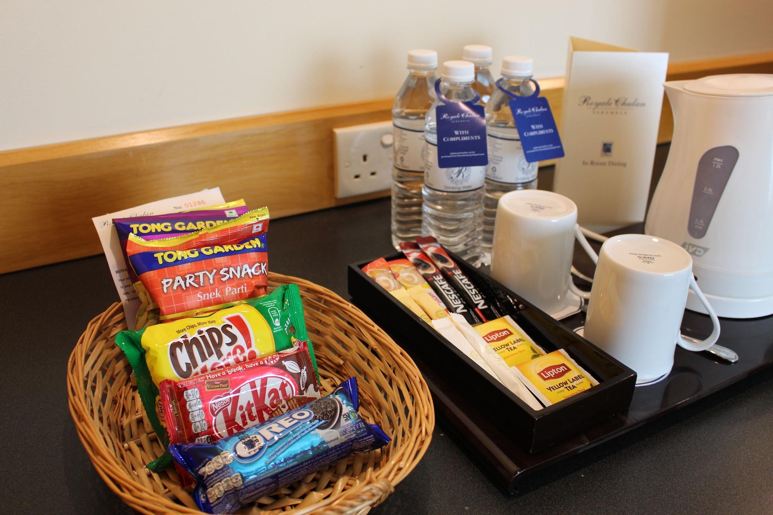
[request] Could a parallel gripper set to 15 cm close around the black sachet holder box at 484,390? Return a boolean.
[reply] True
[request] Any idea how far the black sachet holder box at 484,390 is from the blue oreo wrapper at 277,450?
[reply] 15.8 cm.
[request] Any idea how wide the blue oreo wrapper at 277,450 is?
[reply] 4.5 cm.
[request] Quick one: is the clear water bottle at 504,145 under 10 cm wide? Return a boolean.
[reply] True
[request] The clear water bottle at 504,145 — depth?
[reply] 83.0 cm.
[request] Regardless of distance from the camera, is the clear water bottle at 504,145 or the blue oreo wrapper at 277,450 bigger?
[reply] The clear water bottle.
